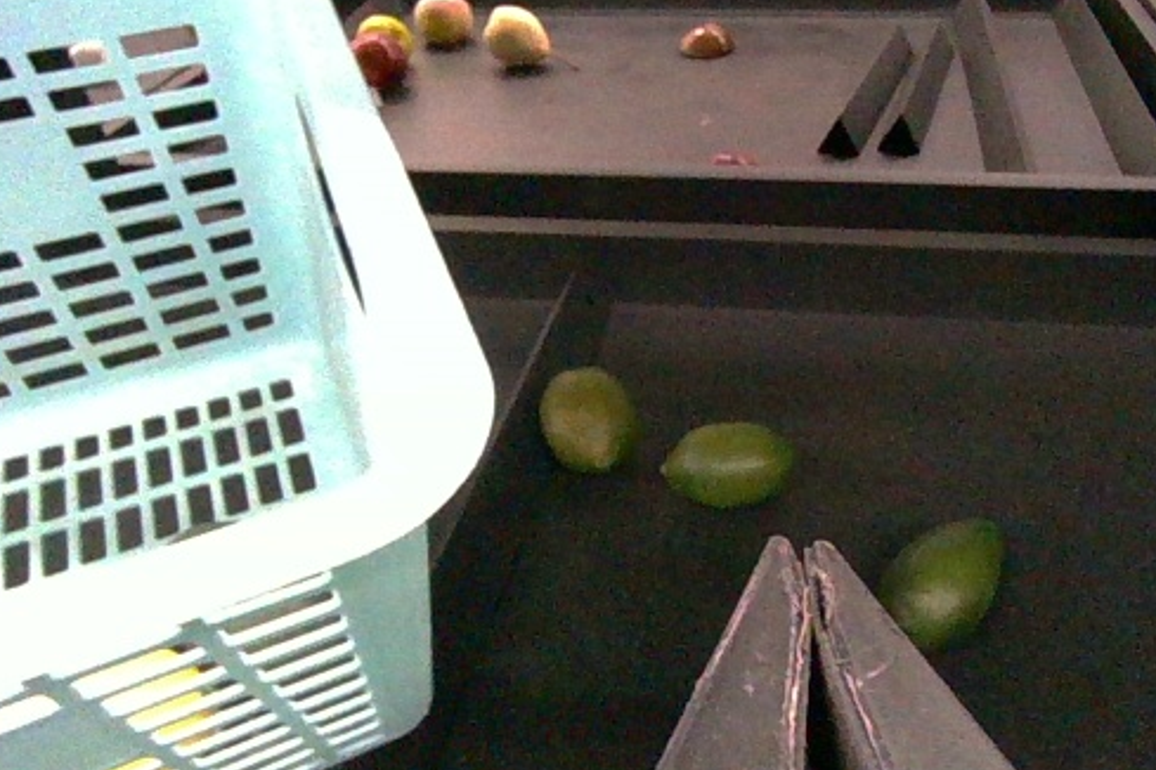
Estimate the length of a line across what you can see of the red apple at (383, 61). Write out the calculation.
Real size ≈ 7.1 cm
Edge pixels: (369, 34), (395, 85)
Size in the image = √((395 − 369)² + (85 − 34)²) = 57 px
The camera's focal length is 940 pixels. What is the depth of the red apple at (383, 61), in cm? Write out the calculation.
Depth = focal length × real size / size in the image = 940 × 7.1 / 57 = 117.1 cm
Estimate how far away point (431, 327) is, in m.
0.218
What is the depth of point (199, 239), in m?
0.393
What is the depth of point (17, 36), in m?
0.324
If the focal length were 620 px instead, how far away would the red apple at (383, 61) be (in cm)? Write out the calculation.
Depth = focal length × real size / size in the image = 620 × 7.1 / 57 = 77.2 cm
